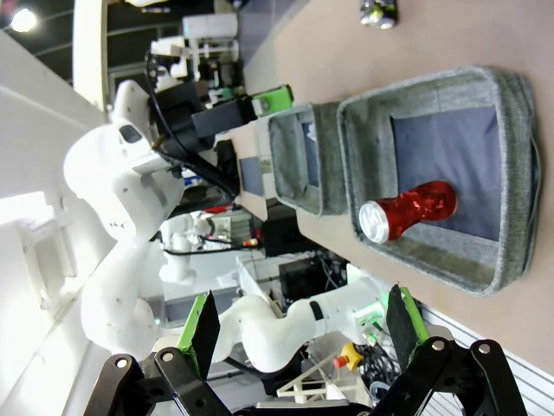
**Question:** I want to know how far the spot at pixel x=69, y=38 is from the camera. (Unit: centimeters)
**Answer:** Around 423.2 cm

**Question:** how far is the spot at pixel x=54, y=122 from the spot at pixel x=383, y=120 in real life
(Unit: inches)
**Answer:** Around 143.3 in

